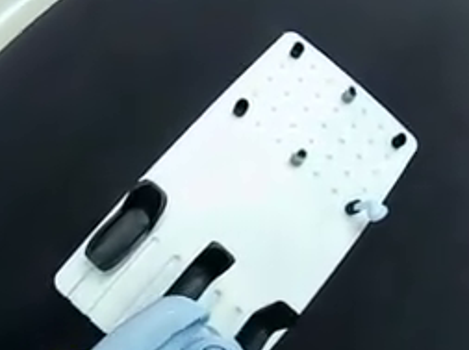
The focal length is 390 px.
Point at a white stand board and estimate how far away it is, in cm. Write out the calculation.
Location: (236, 189)
Endpoints: (169, 150), (318, 289)
Apparent span = sqrt((318 - 169)^2 + (289 - 150)^2) = 204 px
Real span: about 15.7 cm
Depth = focal length * real span / apparent span = 390 * 15.7 / 204 = 30.0 cm
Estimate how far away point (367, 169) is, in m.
0.311
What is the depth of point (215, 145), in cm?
30.0
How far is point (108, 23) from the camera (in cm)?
31.3
